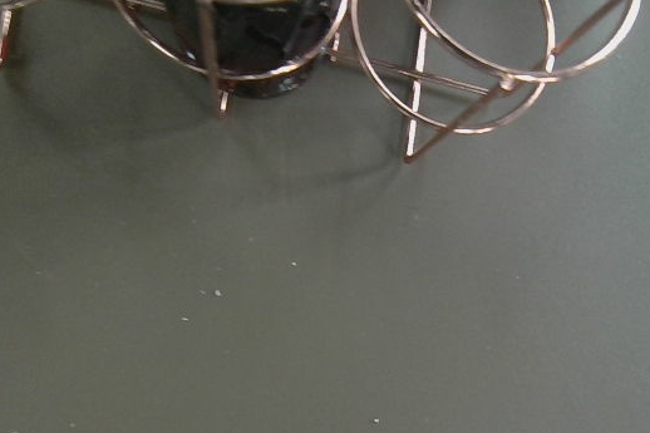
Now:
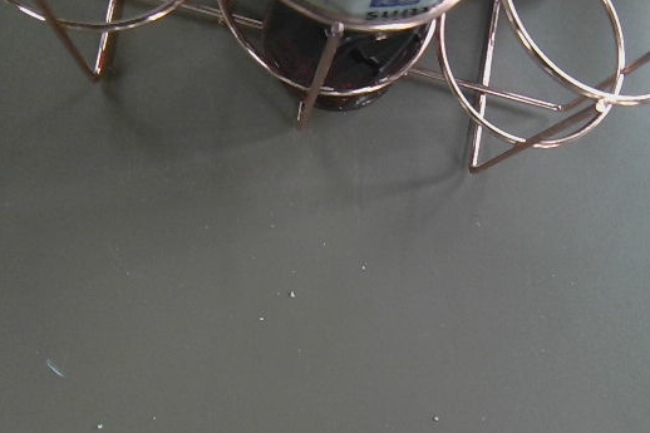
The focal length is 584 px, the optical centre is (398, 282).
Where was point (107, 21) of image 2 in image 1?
[9, 8]
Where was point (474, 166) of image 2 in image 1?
[409, 155]
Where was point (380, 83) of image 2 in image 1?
[288, 65]
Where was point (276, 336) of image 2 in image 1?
[199, 338]
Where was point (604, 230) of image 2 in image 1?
[550, 221]
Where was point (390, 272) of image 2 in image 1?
[322, 268]
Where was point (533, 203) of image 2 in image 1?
[475, 194]
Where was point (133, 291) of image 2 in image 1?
[41, 293]
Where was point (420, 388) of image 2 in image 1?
[356, 389]
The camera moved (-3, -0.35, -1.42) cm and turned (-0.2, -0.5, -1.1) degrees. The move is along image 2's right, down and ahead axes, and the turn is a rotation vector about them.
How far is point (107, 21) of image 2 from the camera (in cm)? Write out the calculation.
Same point in image 1: (9, 8)
Lens distortion: small
Without the rotation = (9, 8) rotated by (0.2, 0.5, 1.1) degrees = (21, 0)
Disparity in x = 21 - 107 = -86 px
Pixels from centre = 21 - 398 = -377 px
Depth = (focal length * move right - pixels from centre * move ahead) / disparity = (584 * (-3) - (-377) * (-1.42)) / (-86) = (-1752 - 535.34) / (-86) = -2287.34 / (-86) = 26.6 cm
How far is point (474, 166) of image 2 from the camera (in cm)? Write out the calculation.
Same point in image 1: (409, 155)
Lens distortion: small
Without the rotation = (409, 155) rotated by (0.2, 0.5, 1.1) degrees = (417, 153)
Disparity in x = 417 - 474 = -57 px
Pixels from centre = 417 - 398 = 19 px
Depth = (focal length * move right - pixels from centre * move ahead) / disparity = (584 * (-3) - 19 * (-1.42)) / (-57) = (-1752 - (-26.98)) / (-57) = -1725.02 / (-57) = 30.3 cm
